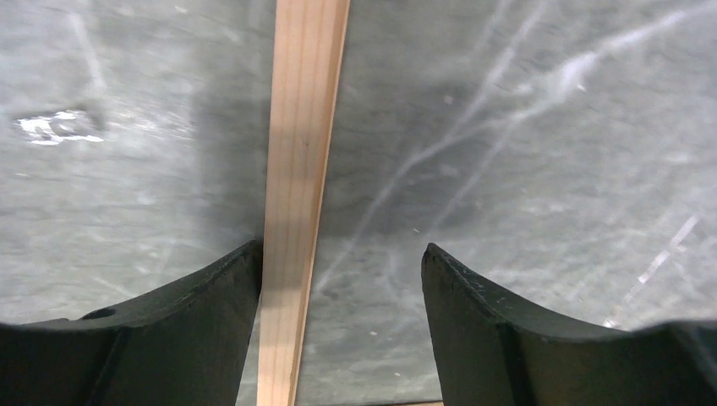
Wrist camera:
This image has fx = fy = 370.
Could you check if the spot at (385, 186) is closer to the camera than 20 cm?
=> Yes.
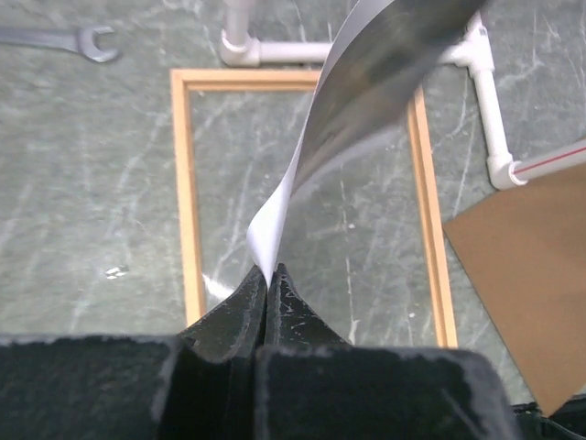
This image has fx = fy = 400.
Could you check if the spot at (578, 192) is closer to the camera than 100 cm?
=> Yes.
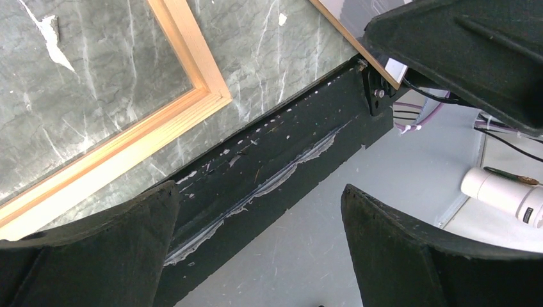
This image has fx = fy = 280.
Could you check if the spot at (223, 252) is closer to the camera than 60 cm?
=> Yes.
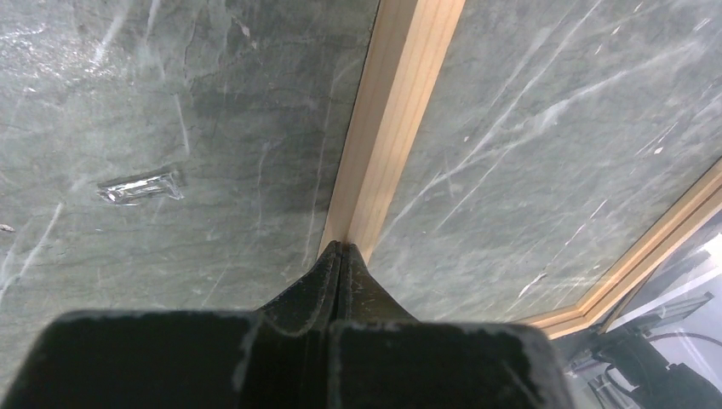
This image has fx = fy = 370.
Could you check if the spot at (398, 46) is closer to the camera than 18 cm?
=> Yes.
